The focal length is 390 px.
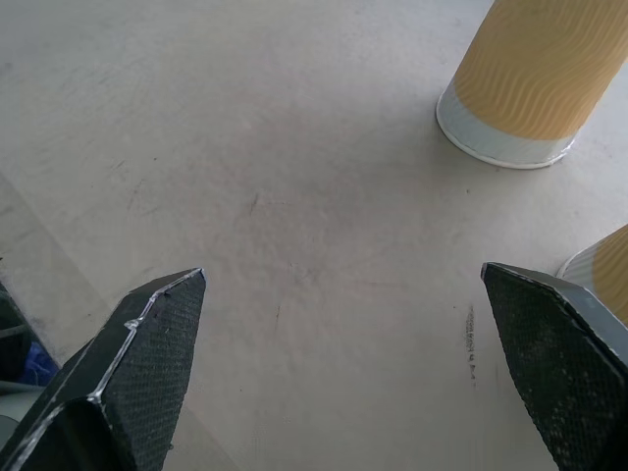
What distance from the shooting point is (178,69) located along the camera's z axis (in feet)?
0.746

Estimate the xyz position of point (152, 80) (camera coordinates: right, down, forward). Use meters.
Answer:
(-0.090, -0.088, 0.221)

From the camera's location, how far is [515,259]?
159 millimetres

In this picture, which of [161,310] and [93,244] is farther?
[93,244]

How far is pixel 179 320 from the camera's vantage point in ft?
0.275

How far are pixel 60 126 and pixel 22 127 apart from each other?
0.019 m

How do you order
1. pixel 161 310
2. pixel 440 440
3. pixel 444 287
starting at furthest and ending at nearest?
pixel 444 287 > pixel 440 440 > pixel 161 310

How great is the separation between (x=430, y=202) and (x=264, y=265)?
80mm

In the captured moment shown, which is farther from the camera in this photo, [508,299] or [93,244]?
[93,244]

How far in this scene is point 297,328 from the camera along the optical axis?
0.460ft

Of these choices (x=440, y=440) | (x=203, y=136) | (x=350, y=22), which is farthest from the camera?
(x=350, y=22)

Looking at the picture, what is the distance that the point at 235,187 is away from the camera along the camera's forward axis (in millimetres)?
178

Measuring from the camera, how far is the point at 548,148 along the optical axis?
19.1 cm

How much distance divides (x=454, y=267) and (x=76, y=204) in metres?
0.165

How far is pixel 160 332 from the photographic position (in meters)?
0.075

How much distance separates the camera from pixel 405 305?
146 mm

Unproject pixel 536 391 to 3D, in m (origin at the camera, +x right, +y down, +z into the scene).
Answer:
(0.046, 0.032, 0.077)

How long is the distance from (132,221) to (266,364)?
0.282 feet

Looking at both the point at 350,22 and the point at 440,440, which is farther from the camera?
the point at 350,22

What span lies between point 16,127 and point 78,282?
10.8cm

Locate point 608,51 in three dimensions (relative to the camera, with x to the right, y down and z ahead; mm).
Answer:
(119, -72, 151)

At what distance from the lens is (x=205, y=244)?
0.525ft

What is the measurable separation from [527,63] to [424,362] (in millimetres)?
132
